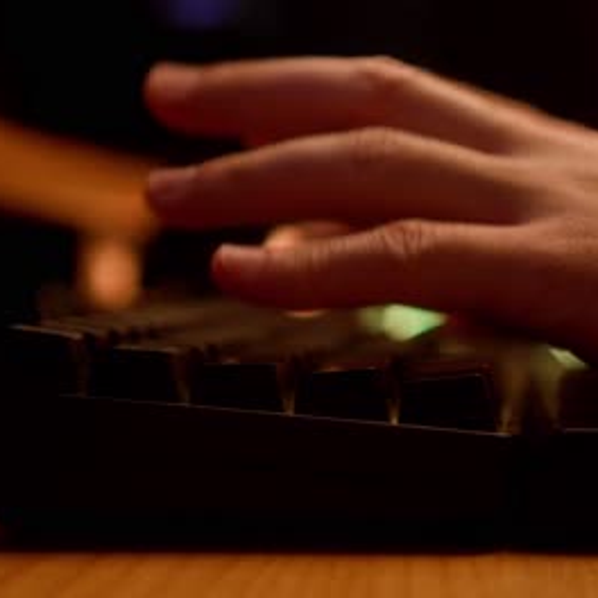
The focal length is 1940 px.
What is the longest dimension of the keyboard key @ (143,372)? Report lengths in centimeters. In real life, the keyboard key @ (143,372) is about 1.8 cm long.
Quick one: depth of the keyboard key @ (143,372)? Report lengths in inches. Looking through the camera, the keyboard key @ (143,372) is about 13.5 in away.
